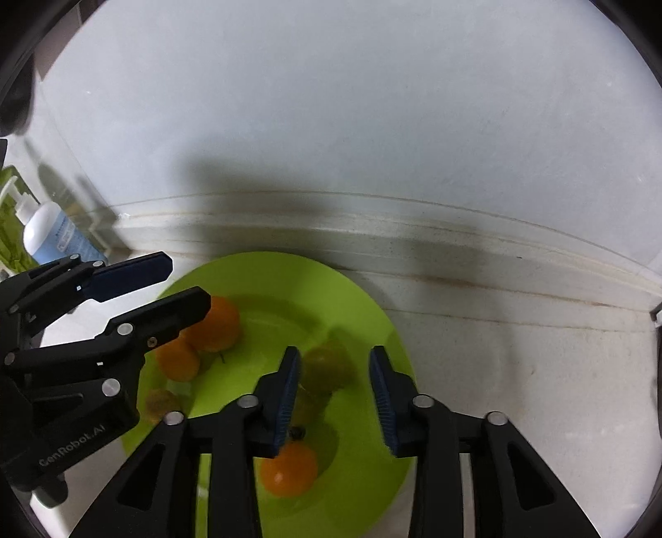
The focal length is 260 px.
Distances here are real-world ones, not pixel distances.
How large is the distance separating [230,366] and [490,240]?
0.20 m

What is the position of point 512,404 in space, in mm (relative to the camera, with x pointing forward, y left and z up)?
(136, -128, -86)

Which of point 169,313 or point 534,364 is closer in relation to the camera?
point 169,313

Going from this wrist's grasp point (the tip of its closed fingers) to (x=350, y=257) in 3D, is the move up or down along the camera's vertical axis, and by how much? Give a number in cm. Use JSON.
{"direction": "up", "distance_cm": 5.6}

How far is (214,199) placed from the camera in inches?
6.88

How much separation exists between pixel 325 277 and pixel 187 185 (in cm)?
13.1

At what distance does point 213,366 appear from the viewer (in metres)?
0.16

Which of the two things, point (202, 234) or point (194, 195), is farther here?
point (202, 234)

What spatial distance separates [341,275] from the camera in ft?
0.57

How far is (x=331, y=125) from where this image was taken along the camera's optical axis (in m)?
0.12

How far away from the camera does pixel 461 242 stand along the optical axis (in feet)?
0.50

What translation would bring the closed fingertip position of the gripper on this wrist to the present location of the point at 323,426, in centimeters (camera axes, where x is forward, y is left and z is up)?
(0.9, 0.8, -5.0)

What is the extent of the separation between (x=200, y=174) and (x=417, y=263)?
17.2 cm

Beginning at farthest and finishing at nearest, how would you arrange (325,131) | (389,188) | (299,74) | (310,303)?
(310,303), (389,188), (325,131), (299,74)

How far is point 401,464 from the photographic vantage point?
112 millimetres

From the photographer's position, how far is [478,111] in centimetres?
8.8

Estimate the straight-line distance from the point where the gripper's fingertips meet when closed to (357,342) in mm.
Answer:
28

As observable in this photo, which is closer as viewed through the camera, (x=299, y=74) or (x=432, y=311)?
(x=299, y=74)

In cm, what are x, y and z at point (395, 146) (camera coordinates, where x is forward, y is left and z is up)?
(11.9, -3.3, 7.3)

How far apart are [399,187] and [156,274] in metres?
0.16

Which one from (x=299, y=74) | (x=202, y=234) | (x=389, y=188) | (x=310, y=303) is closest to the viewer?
(x=299, y=74)

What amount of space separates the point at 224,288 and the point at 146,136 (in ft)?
0.44

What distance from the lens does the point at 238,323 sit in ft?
0.54

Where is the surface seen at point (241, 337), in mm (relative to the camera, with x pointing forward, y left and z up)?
(173, 67, -38)

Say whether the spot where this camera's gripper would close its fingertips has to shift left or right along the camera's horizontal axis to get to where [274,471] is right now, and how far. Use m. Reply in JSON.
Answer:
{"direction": "left", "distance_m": 0.032}

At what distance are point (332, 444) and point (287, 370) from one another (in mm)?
74

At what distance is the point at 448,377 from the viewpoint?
0.15 m
